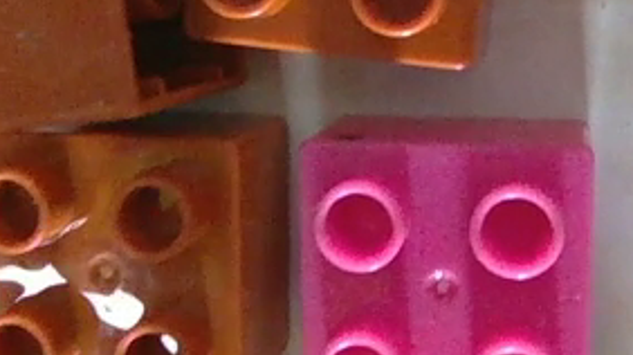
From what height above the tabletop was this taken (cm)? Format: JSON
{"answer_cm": 11.0}

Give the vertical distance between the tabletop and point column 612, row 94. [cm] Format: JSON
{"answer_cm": 0.0}

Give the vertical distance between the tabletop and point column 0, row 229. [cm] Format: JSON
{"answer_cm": 2.3}

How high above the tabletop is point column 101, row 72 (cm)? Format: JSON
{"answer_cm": 3.2}

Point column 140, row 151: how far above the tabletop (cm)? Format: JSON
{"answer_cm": 2.2}

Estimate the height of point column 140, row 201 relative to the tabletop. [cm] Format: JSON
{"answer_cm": 2.0}

